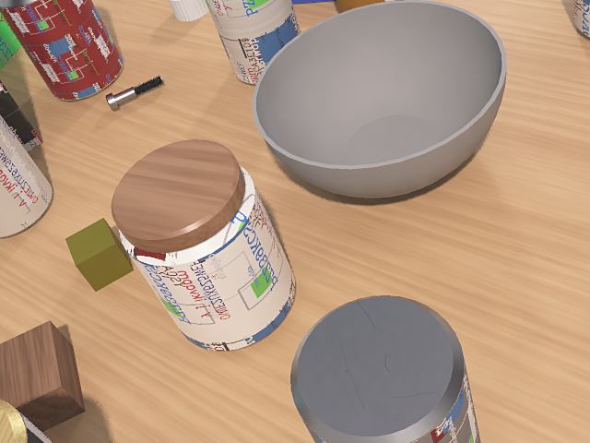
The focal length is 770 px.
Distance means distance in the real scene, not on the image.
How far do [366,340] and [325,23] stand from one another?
310 millimetres

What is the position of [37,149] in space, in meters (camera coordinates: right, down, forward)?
(-0.228, -0.064, 0.679)

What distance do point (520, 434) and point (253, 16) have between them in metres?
0.368

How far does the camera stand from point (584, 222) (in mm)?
473

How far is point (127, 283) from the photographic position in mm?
542

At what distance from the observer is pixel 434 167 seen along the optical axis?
46.6cm

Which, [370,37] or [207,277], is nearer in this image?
[207,277]

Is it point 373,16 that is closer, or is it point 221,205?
point 221,205

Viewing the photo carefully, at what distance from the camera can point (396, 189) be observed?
18.91 inches

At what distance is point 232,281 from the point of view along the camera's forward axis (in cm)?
43.1

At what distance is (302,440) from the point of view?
42.7 centimetres

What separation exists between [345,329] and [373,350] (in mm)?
17

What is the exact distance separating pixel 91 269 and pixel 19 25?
25.0 centimetres

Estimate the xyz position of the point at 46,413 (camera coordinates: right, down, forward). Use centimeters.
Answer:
(-15.1, 11.7, 46.8)

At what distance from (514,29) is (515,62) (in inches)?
1.60

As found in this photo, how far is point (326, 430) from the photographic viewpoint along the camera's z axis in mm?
307

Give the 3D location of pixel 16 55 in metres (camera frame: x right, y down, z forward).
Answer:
(-0.290, -0.172, 0.800)

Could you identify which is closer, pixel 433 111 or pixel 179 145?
pixel 179 145

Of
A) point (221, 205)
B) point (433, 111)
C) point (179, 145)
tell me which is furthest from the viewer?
point (433, 111)

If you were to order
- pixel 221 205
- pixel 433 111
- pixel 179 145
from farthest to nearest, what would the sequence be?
pixel 433 111, pixel 179 145, pixel 221 205

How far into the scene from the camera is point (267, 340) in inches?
18.84

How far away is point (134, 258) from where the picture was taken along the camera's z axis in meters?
0.426

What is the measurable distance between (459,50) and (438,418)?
325 millimetres
